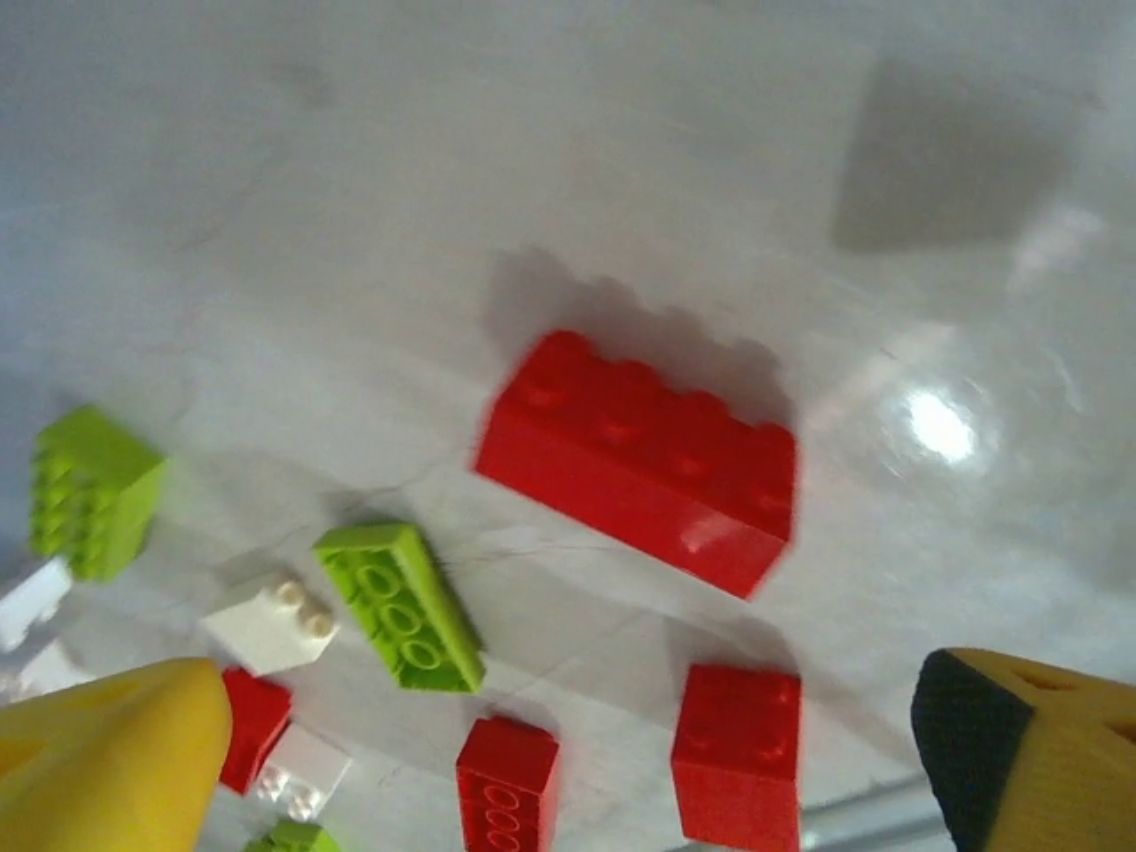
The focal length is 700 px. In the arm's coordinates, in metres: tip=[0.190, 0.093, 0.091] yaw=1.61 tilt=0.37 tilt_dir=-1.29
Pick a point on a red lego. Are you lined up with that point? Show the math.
Red lego: pixel (639, 462)
Going straight down, the gripper lands at: (660, 485)
Error right in the picture ≈ -0.005 m
Error up in the picture ≈ 0.003 m
Picture right, in the arm's axes = (cos(yaw), sin(yaw)) = (cos(1.61), sin(1.61)) = (-0.039, 0.999)
Picture up, in the arm's axes = (-sin(yaw), cos(yaw)) = (-0.999, -0.039)
Move = error right × picture right + error up × picture up = -0.005 × (-0.039, 0.999) + 0.003 × (-0.999, -0.039) = (-0.003, -0.005) m
Target = tip + move = (0.190, 0.093) + (-0.003, -0.005) = (0.187, 0.088) m
Distance to move = √((-0.003)² + (-0.005)²) = 0.006 m
Lined up (within 0.02 m)? 0.006 < 0.02, so yes
